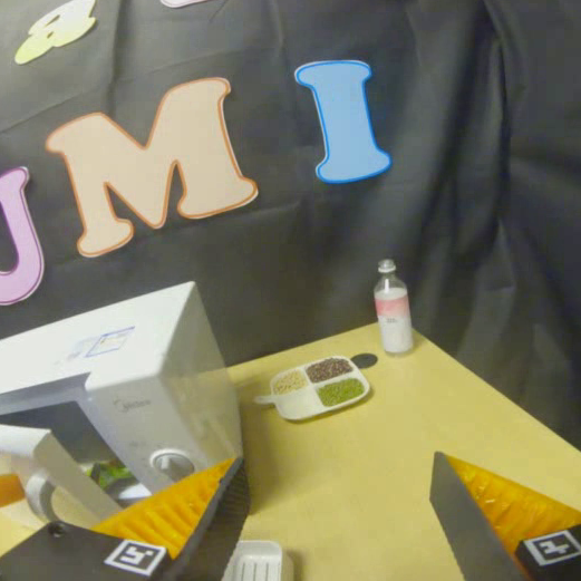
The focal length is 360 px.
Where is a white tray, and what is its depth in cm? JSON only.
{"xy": [300, 405], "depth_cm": 54.2}
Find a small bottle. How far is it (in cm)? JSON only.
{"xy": [389, 293], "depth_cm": 59.2}
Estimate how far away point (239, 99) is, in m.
0.525
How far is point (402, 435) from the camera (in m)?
0.443
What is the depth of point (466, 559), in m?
0.085
